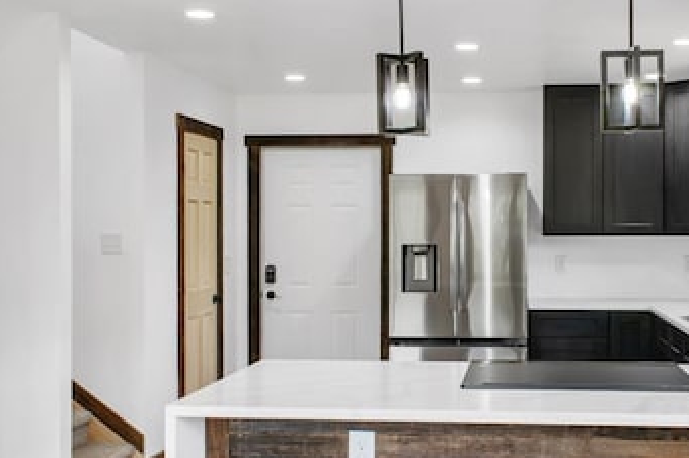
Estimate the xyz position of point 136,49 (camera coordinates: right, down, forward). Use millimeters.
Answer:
(-1086, -941, 5346)

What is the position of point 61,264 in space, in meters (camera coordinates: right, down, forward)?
(-1.26, 0.16, 4.52)

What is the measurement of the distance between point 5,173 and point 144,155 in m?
0.93

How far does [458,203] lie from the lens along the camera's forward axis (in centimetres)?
572

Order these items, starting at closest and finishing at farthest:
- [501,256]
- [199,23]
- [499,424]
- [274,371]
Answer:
[499,424] → [274,371] → [199,23] → [501,256]

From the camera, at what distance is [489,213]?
5.70m

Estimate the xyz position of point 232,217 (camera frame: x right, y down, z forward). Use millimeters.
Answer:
(-762, -72, 6814)

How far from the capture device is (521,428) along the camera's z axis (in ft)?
8.40

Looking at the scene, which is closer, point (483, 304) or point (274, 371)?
point (274, 371)

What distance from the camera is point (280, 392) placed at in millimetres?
2756

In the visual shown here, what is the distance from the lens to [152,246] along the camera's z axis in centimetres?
545

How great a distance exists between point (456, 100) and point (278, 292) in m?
1.82

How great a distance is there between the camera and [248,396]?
2.69m

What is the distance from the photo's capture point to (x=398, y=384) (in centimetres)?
287

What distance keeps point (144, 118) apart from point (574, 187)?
2.62 m

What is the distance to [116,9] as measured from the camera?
4403mm

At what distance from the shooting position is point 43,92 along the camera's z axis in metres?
4.54

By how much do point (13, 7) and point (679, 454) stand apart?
332 cm

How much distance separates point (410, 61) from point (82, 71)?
339 centimetres

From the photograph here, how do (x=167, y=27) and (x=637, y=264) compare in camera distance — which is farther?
(x=637, y=264)

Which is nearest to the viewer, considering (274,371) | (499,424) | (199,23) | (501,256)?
(499,424)

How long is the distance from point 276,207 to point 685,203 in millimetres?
2774

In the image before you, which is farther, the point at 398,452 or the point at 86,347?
the point at 86,347
